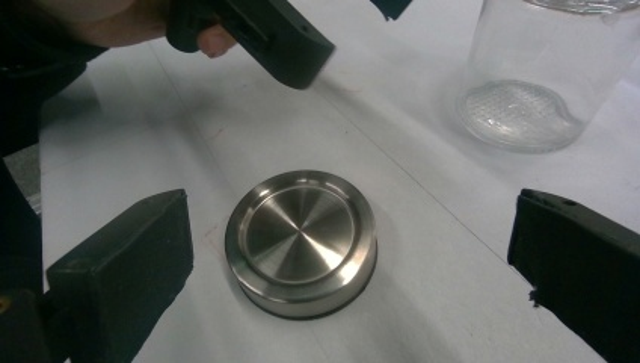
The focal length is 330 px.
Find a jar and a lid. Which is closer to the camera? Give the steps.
Jar: pixel (545, 77), depth ≈ 17.4 cm
Lid: pixel (302, 236), depth ≈ 15.3 cm
Comparison: 15.3 < 17.4
Answer: lid
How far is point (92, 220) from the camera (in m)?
0.193
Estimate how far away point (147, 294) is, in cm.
6.8
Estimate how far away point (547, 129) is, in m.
0.193
